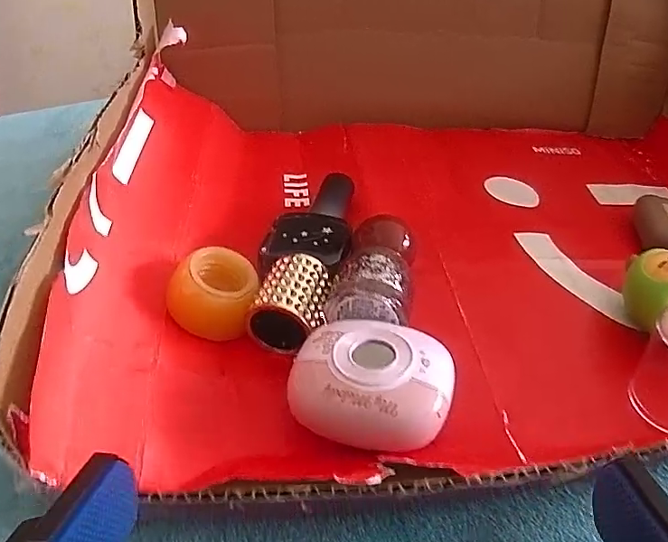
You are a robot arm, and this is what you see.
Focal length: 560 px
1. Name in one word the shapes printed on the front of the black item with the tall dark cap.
Stars
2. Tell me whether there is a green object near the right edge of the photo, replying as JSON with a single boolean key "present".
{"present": true}
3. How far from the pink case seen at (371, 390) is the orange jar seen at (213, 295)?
6.9 cm
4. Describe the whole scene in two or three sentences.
An open cardboard box with a glossy red lining printed with white shapes and lettering sits on a blue-green surface. Inside it are a cluster of small items, including a rounded pale pink device, a gold studded ring-like piece, an orange rounded object with a hollow top, a black bottle-like item and a dark translucent container. More objects, including a green round one and something clear, are partly visible at the right edge, and two blue gripper fingers show in the lower corners.
